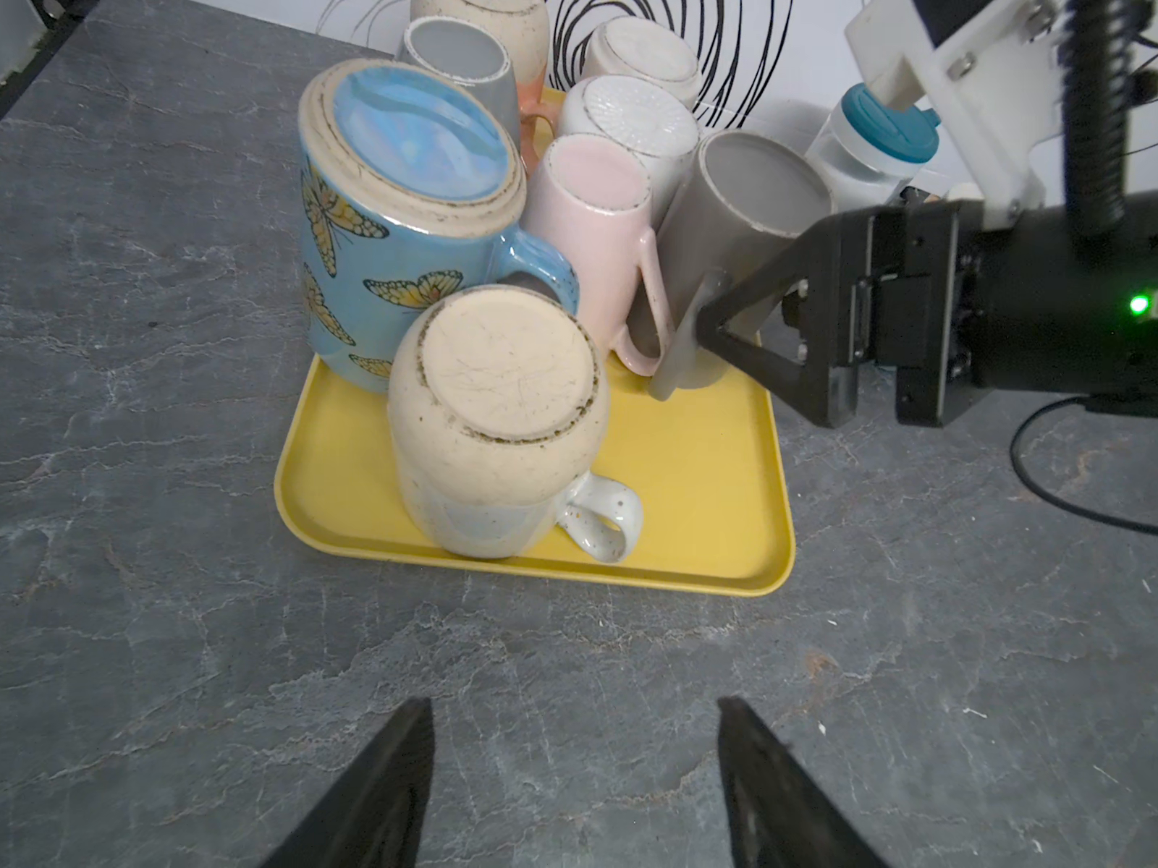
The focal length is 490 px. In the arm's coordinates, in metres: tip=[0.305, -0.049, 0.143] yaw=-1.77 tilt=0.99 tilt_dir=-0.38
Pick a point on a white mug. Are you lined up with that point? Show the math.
White mug: at (621, 106)
Where the gripper would land if it went straight down: (490, 725)
Gap right in the picture ≈ 0.044 m
Gap up in the picture ≈ 0.296 m
Picture right, in the arm's axes = (cos(yaw), sin(yaw)) = (cos(-1.77), sin(-1.77)) = (-0.198, -0.980)
Picture up, in the arm's axes = (-sin(yaw), cos(yaw)) = (0.980, -0.198)
Move = gap right * picture right + gap up * picture up = 0.044 * (-0.198, -0.980) + 0.296 * (0.980, -0.198) = (0.281, -0.102) m
New position = tip + move = (0.305, -0.049) + (0.281, -0.102) = (0.586, -0.151) m
Distance to move = sqrt(0.281^2 + (-0.102)^2) = 0.299 m
Lined up (within 0.02 m)? 0.299 >= 0.02, so no
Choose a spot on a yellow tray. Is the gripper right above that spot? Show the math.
Yellow tray: at (689, 450)
Where the gripper would land if it went straight down: (490, 725)
Gap right in the picture ≈ 0.110 m
Gap up in the picture ≈ 0.137 m
Picture right, in the arm's axes = (cos(yaw), sin(yaw)) = (cos(-1.77), sin(-1.77)) = (-0.198, -0.980)
Picture up, in the arm's axes = (-sin(yaw), cos(yaw)) = (0.980, -0.198)
Move = gap right * picture right + gap up * picture up = 0.110 * (-0.198, -0.980) + 0.137 * (0.980, -0.198) = (0.112, -0.135) m
New position = tip + move = (0.305, -0.049) + (0.112, -0.135) = (0.417, -0.184) m
Distance to move = sqrt(0.112^2 + (-0.135)^2) = 0.175 m
Lined up (within 0.02 m)? 0.175 >= 0.02, so no
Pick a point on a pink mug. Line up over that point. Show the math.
Pink mug: at (588, 212)
Where the gripper would land if it went straight down: (490, 725)
Gap right in the picture ≈ 0.018 m
Gap up in the picture ≈ 0.186 m
Picture right, in the arm's axes = (cos(yaw), sin(yaw)) = (cos(-1.77), sin(-1.77)) = (-0.198, -0.980)
Picture up, in the arm's axes = (-sin(yaw), cos(yaw)) = (0.980, -0.198)
Move = gap right * picture right + gap up * picture up = 0.018 * (-0.198, -0.980) + 0.186 * (0.980, -0.198) = (0.179, -0.054) m
New position = tip + move = (0.305, -0.049) + (0.179, -0.054) = (0.484, -0.103) m
Distance to move = sqrt(0.179^2 + (-0.054)^2) = 0.187 m
Lined up to begin with (within 0.02 m)? 0.187 >= 0.02, so no
